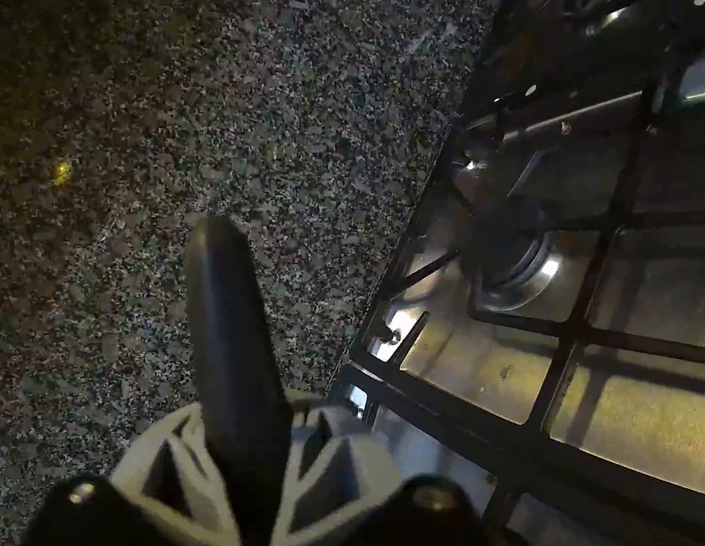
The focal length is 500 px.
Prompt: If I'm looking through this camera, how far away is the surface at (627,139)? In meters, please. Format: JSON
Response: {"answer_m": 0.346}

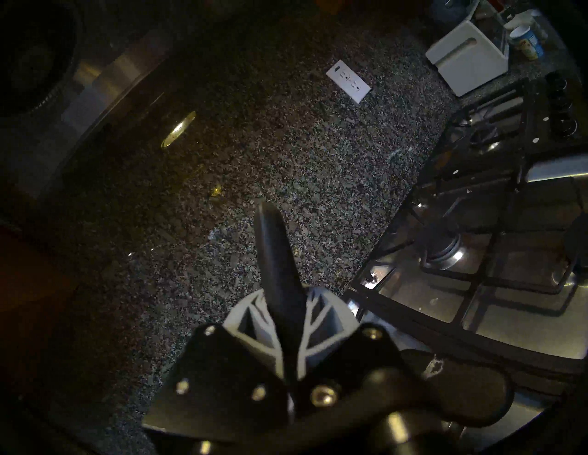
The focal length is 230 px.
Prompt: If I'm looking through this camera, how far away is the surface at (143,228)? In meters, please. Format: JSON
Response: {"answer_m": 0.415}

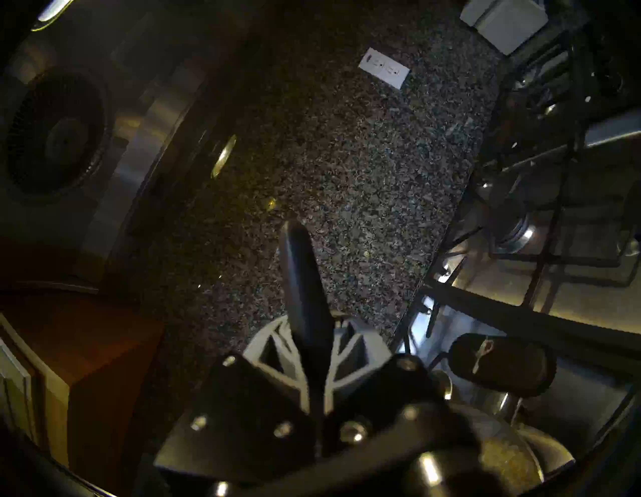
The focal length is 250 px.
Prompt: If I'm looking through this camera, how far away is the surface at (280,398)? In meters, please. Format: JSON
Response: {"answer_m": 0.065}

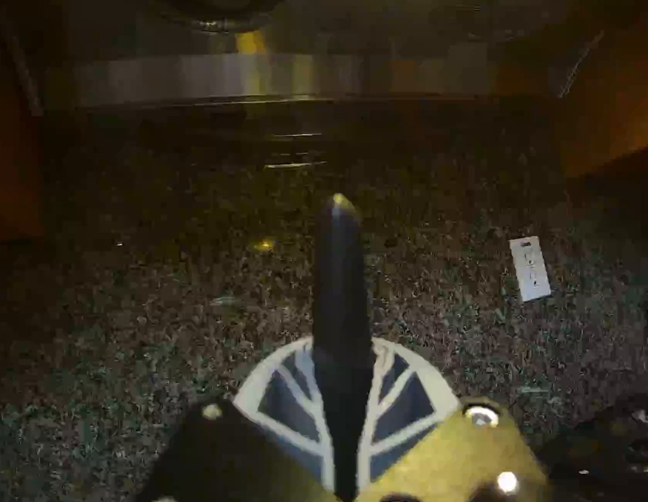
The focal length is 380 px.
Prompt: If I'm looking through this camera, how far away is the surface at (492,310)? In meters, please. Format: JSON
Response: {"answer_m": 0.619}

